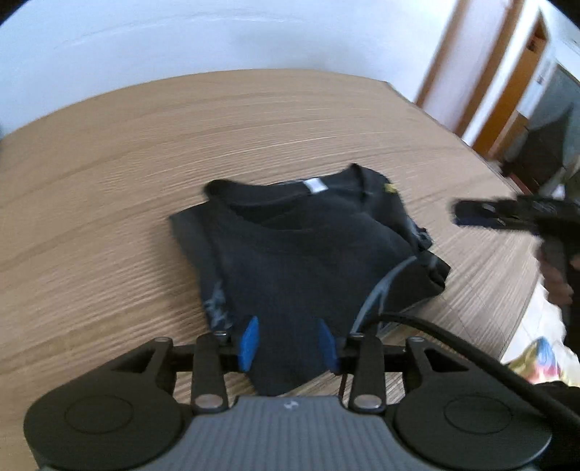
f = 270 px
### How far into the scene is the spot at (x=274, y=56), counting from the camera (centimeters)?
60.9

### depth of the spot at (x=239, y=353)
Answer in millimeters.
94

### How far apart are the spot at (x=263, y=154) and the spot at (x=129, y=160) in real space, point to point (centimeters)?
20.3

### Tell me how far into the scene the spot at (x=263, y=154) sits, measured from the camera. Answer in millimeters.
380

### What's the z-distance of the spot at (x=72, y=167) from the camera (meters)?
0.294

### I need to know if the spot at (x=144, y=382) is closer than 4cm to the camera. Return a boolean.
false

